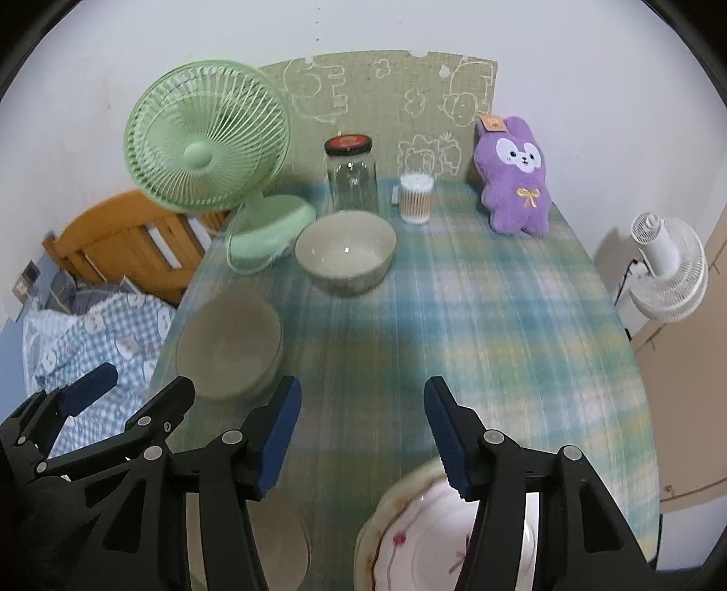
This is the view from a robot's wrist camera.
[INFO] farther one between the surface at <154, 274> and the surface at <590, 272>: The surface at <154, 274>
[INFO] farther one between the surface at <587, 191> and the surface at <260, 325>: The surface at <587, 191>
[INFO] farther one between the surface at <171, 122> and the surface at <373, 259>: The surface at <373, 259>
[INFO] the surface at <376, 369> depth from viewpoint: 11.9 in
